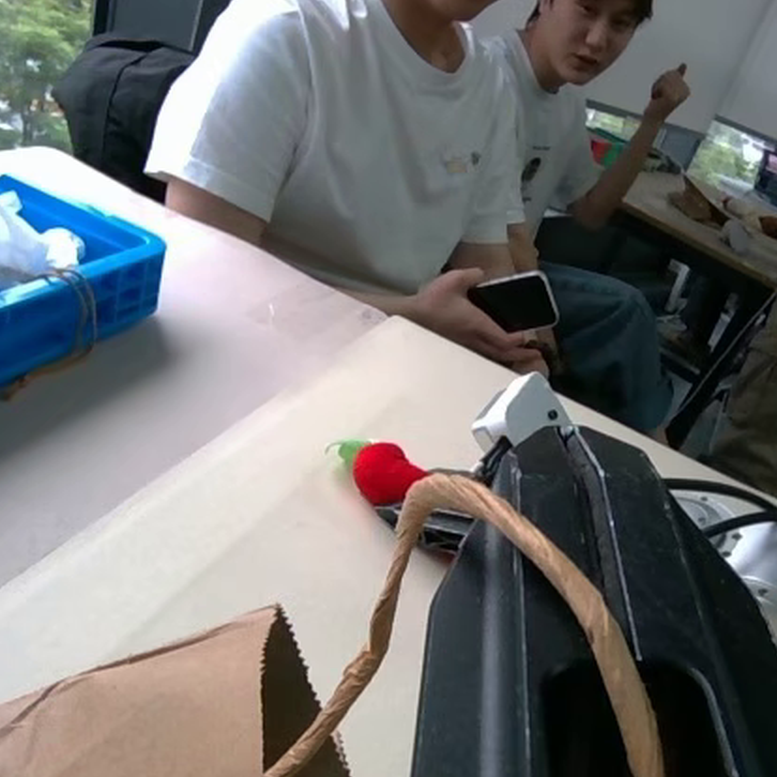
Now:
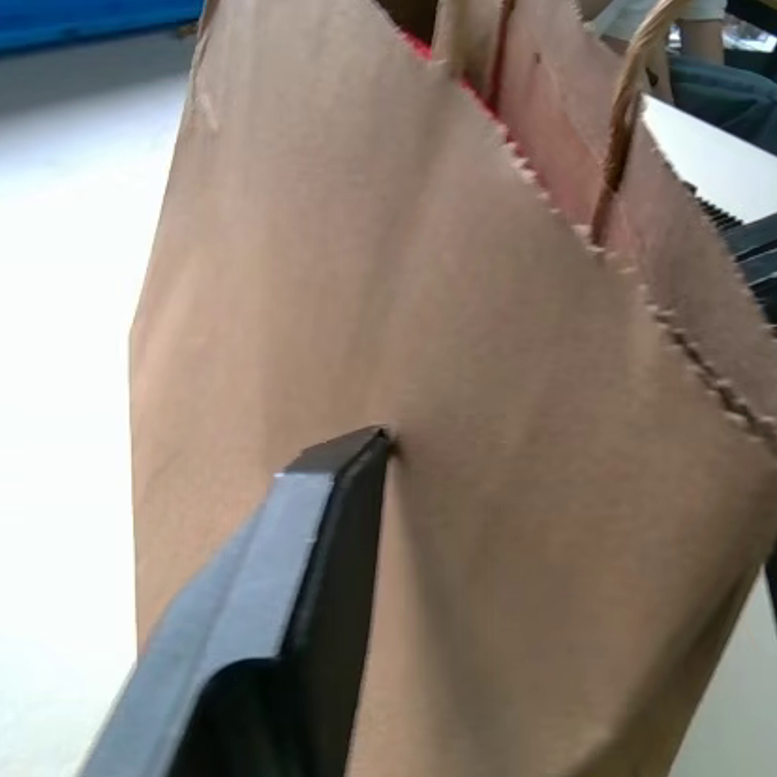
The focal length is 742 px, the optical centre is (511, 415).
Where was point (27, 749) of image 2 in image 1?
out of view
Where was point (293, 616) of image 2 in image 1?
on the gripper
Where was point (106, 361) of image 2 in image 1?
out of view
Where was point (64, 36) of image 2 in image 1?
out of view
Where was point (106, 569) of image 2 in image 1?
out of view
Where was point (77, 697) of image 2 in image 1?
out of view
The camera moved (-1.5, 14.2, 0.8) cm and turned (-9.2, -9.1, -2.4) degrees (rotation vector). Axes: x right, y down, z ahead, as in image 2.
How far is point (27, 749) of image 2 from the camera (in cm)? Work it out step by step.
In image 1: out of view, so can't triangulate
Depth ≈ 15.3 cm
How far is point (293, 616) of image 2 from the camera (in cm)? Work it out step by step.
In image 1: it moves with the camera, so can't triangulate
Depth ≈ 6.3 cm
